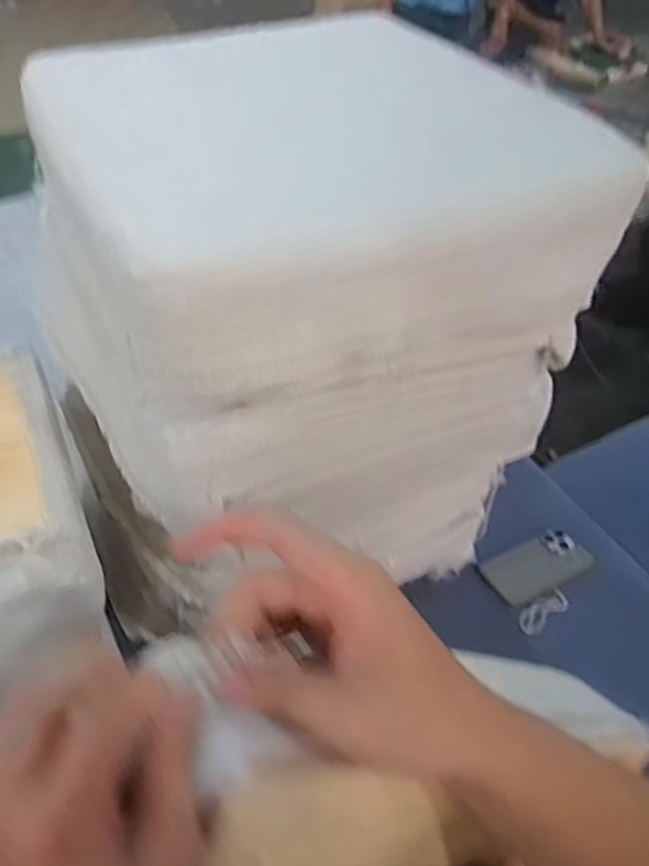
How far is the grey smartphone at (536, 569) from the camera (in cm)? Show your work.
Opposite edges: (493, 589), (585, 548)
Real size across the view ≈ 14.8 cm
Apparent size = √((585 - 493)² + (589 - 548)²) = 101 px
Focal length ≈ 710 px
Distance = focal length × real size / apparent size = 710 × 14.8 / 101 = 104.0 cm
